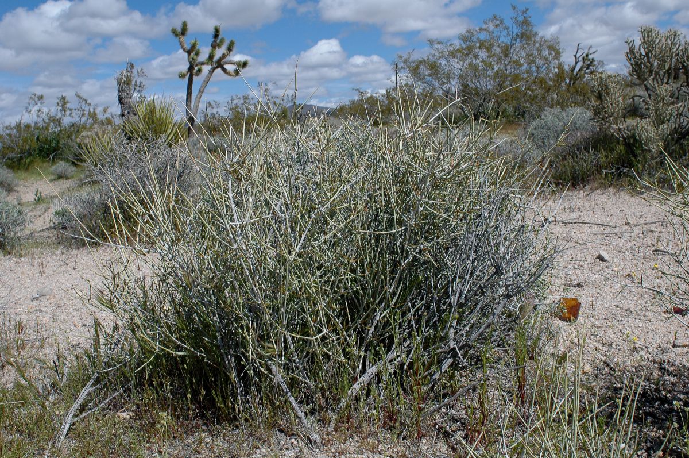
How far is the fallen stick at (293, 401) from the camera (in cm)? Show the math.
Opposite edges: (267, 362), (319, 445)
True size ≈ 42.8 cm
Size in the image = sqrt((319 - 267)^2 + (445 - 362)^2) = 98 px
Focal length ≈ 550 px
Distance = focal length * true size / size in the image = 550 * 42.8 / 98 = 240.2 cm
